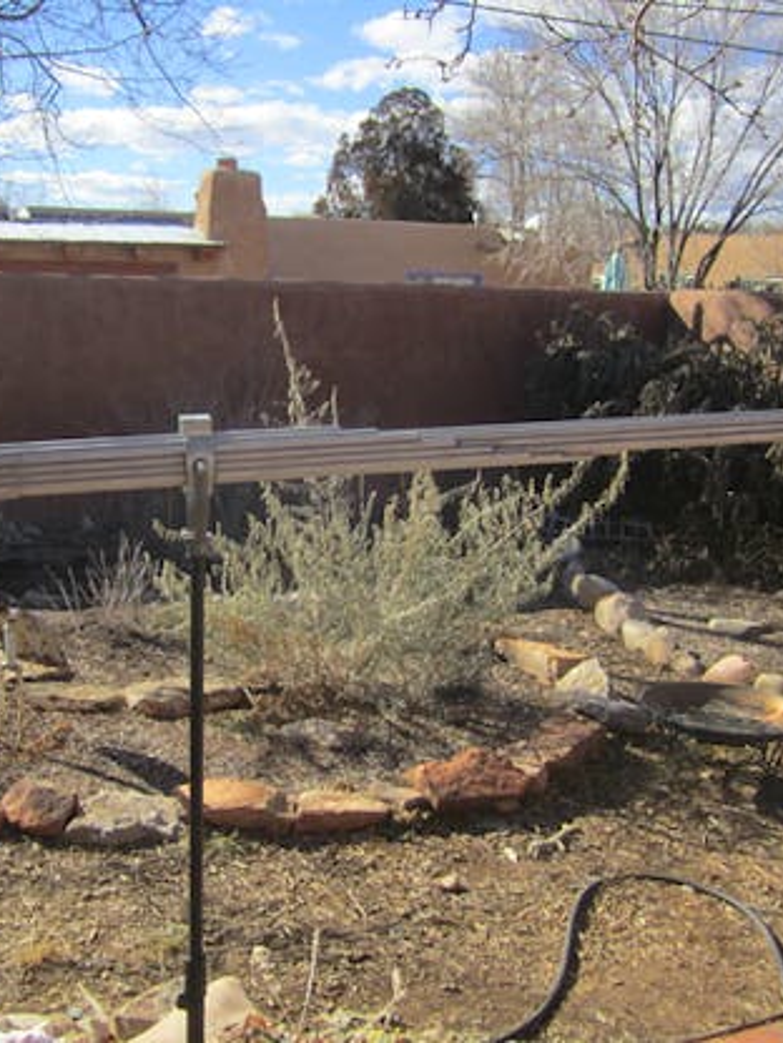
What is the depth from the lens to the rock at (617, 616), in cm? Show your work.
Edges: (596, 625), (636, 599)
Real size parallel to the image plane ≈ 25.2 cm
Size in pixels = √((636 − 596)² + (625 − 599)²) = 48 px
Focal length ≈ 1310 px
Depth = focal length × real size / size in pixels = 1310 × 25.2 / 48 = 687.8 cm
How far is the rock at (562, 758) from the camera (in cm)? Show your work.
Edges: (531, 789), (612, 735)
Real size parallel to the image plane ≈ 34.3 cm
Size in pixels = √((612 − 531)² + (789 − 735)²) = 97 px
Depth = focal length × real size / size in pixels = 1310 × 34.3 / 97 = 463.2 cm
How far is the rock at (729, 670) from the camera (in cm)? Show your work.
Edges: (702, 672), (758, 672)
Real size parallel to the image plane ≈ 24.7 cm
Size in pixels = 758 − 702 = 56 px
Depth = focal length × real size / size in pixels = 1310 × 24.7 / 56 = 577.8 cm
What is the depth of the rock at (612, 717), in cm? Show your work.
Edges: (568, 704), (655, 723)
Real size parallel to the image plane ≈ 33.7 cm
Size in pixels = √((655 − 568)² + (723 − 704)²) = 89 px
Depth = focal length × real size / size in pixels = 1310 × 33.7 / 89 = 496.0 cm
